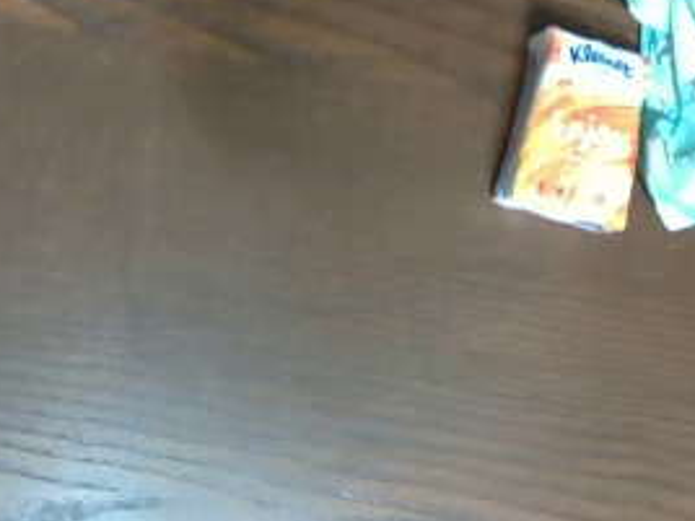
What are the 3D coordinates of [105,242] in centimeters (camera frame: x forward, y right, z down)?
(33.8, -9.7, -0.7)

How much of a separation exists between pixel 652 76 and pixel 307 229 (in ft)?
0.510

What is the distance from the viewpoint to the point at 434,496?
0.357 metres

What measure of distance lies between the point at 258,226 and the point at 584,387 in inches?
6.16

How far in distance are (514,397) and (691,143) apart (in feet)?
0.418

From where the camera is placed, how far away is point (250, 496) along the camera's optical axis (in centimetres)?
34.6

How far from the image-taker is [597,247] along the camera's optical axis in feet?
1.208

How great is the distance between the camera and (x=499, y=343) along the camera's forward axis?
0.362m

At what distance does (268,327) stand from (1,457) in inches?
4.56

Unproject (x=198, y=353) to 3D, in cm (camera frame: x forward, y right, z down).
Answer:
(34.3, -6.0, 3.8)

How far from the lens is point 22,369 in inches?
13.10

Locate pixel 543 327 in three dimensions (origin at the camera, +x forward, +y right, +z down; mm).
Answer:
(364, 84, 29)

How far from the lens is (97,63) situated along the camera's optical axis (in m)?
0.338

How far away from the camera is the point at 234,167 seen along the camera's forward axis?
0.346 metres

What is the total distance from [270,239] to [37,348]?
102 millimetres

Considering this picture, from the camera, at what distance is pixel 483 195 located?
36.1 centimetres

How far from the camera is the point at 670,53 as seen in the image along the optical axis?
345 millimetres

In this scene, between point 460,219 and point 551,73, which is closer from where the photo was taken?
point 551,73

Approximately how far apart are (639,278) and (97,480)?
0.243 m

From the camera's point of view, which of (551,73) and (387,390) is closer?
(551,73)
